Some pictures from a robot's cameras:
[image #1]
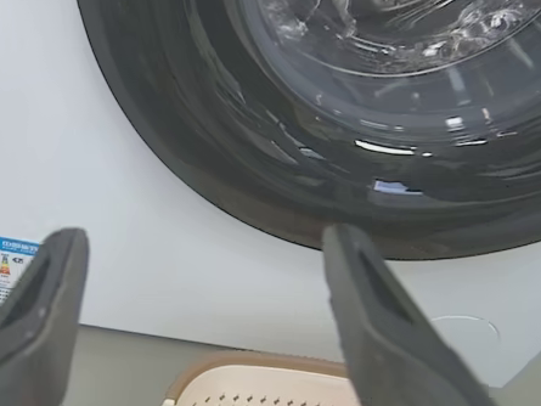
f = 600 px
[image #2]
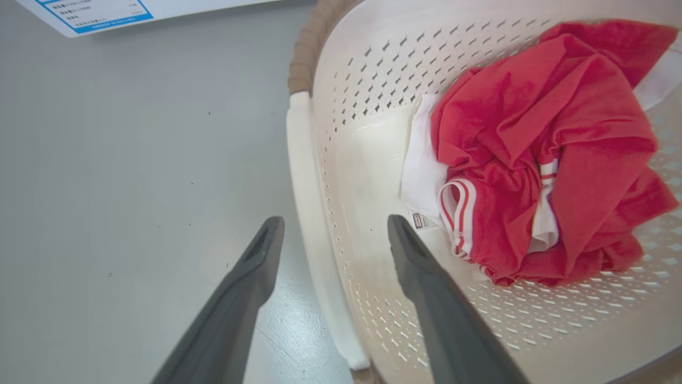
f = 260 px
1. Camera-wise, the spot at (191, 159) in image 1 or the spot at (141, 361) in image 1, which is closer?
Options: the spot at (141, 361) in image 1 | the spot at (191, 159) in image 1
the spot at (191, 159) in image 1
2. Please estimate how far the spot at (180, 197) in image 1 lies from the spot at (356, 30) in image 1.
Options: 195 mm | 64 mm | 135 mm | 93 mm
195 mm
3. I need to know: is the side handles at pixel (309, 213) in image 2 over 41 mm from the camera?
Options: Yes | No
Yes
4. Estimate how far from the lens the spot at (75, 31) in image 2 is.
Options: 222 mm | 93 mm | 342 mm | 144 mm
222 mm
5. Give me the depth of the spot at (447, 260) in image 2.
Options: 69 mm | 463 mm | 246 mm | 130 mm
246 mm
